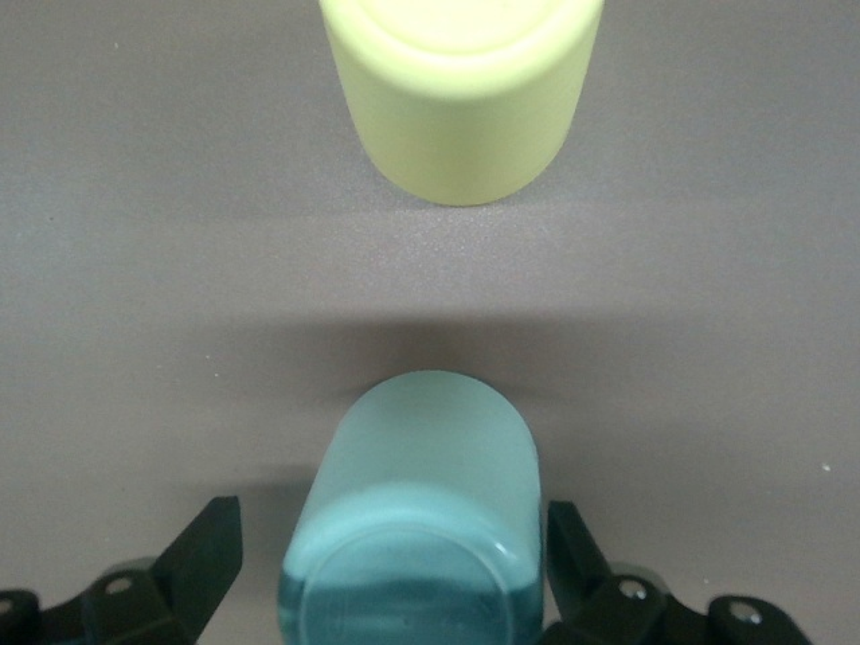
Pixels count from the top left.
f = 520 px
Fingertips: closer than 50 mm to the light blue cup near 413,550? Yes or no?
No
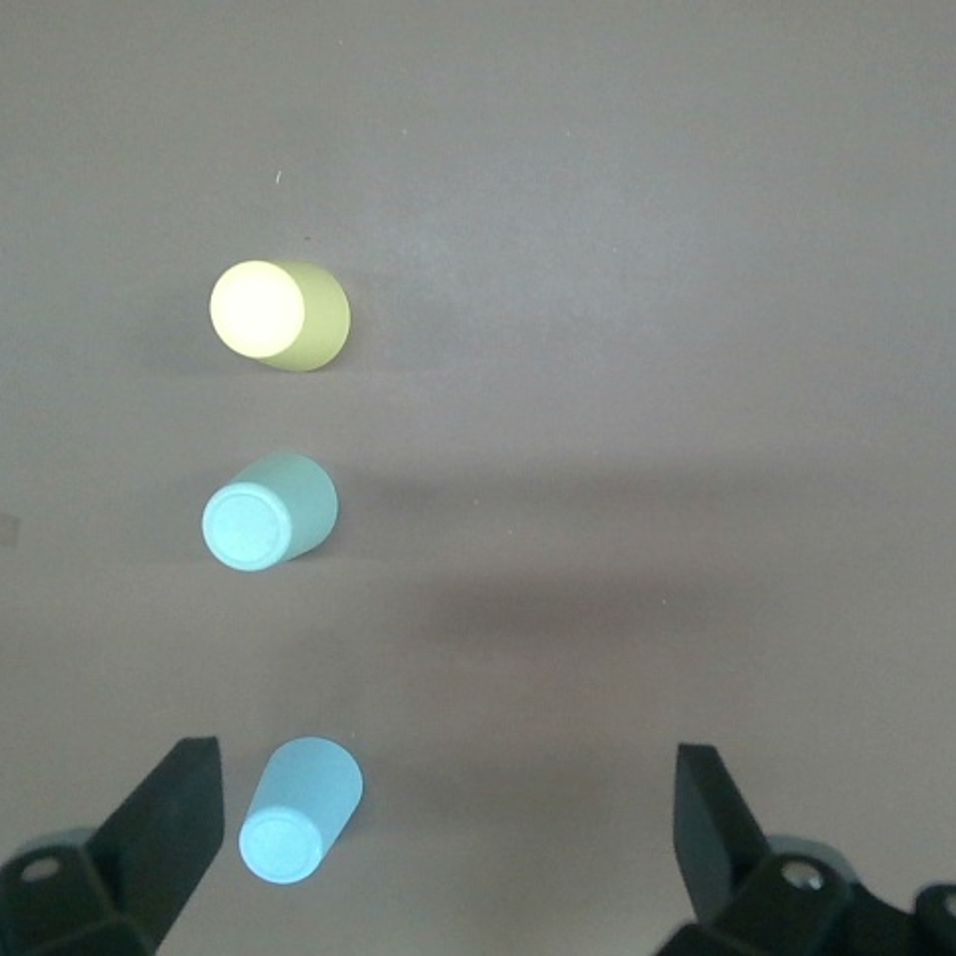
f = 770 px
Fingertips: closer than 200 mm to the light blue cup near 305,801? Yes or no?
No
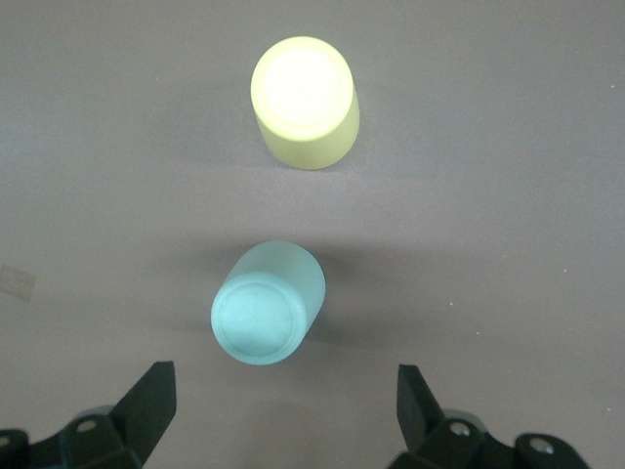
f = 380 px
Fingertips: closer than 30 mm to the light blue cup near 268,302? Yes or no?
No
